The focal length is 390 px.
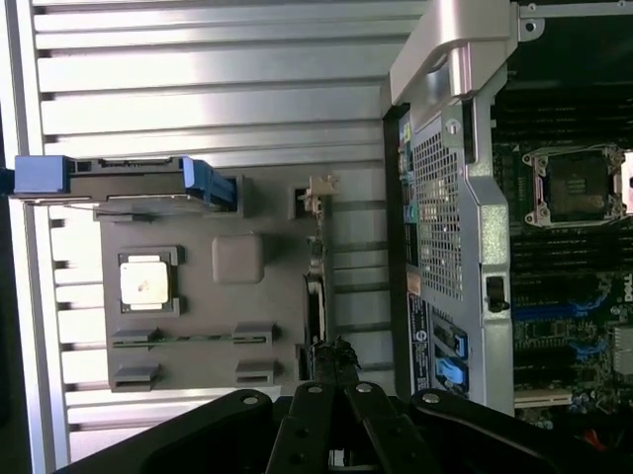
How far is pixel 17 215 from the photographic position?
14.43 inches

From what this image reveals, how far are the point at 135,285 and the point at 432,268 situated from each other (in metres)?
0.258

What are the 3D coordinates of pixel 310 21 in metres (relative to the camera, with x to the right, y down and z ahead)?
(-0.005, -0.209, 0.366)

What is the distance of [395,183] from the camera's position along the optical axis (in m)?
0.357

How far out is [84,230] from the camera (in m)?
0.370

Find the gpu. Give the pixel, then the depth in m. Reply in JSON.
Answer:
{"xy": [314, 297], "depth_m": 0.296}

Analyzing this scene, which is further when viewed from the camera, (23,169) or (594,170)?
(594,170)

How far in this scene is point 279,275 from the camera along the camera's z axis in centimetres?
37.2

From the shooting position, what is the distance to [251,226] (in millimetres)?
369

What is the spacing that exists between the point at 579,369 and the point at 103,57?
0.541 metres

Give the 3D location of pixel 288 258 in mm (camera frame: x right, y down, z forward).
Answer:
(-26, 16, 372)

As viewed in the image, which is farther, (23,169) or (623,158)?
(623,158)

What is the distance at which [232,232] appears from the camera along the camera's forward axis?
1.203 feet

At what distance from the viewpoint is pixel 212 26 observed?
0.365 metres

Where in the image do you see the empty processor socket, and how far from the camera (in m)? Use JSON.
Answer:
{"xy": [579, 189], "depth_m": 0.360}

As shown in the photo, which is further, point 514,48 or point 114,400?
point 114,400

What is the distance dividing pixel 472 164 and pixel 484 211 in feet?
0.104

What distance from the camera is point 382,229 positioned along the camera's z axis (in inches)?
14.87

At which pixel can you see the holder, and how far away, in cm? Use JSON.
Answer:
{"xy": [208, 301], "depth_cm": 37.0}

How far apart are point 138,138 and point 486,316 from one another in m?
0.335
